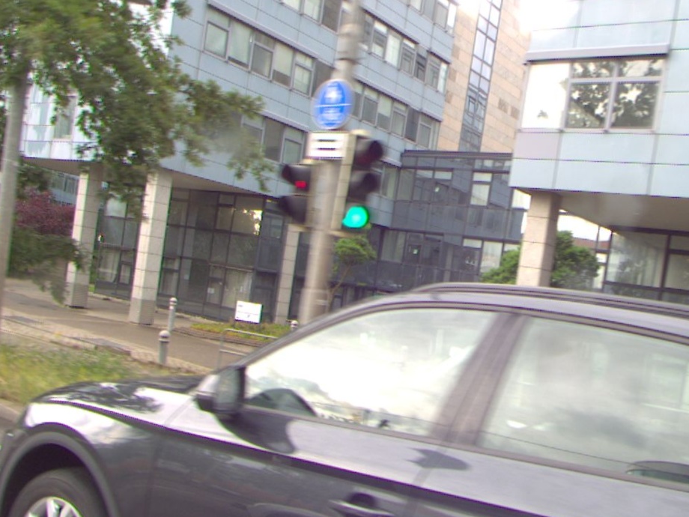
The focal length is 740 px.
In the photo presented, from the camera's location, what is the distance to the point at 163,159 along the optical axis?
46.1 ft

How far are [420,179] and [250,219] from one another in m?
9.61

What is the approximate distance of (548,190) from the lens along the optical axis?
19.4 metres

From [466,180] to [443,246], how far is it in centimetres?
354

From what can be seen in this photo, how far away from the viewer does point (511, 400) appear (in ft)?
6.78

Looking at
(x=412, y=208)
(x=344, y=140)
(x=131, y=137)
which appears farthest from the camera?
(x=412, y=208)

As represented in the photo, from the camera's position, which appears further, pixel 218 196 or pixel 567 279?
pixel 218 196

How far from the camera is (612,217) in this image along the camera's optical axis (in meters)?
22.3

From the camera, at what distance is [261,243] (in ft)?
118

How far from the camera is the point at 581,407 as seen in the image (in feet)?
7.07

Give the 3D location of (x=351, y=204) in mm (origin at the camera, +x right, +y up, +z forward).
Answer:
(80, 438, 6394)

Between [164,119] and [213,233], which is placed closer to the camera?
[164,119]

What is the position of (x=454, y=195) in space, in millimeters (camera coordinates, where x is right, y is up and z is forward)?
(6001, 3220, 39459)

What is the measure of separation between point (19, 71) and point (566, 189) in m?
13.3

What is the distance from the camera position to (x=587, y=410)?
2.20 m

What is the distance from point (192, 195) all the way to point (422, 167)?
39.7ft

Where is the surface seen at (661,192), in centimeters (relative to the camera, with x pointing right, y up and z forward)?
(766, 155, 1716)

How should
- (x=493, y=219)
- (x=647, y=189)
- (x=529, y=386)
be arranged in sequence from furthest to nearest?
(x=493, y=219)
(x=647, y=189)
(x=529, y=386)

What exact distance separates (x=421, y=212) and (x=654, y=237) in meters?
17.1

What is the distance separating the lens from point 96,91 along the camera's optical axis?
1048 centimetres

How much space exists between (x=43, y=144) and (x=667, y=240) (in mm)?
27728

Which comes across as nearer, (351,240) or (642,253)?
(351,240)

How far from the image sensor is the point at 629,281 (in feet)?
83.5
